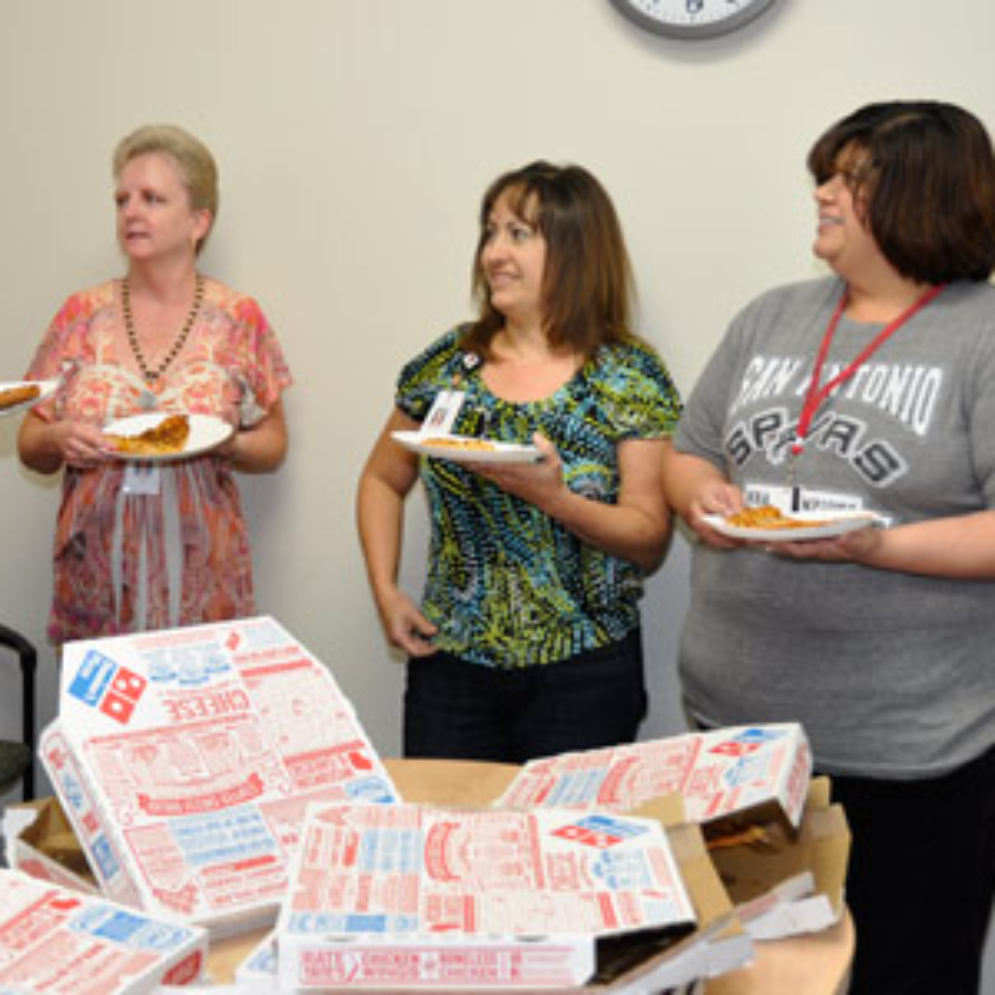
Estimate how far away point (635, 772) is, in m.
1.357
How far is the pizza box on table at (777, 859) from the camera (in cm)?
130.7
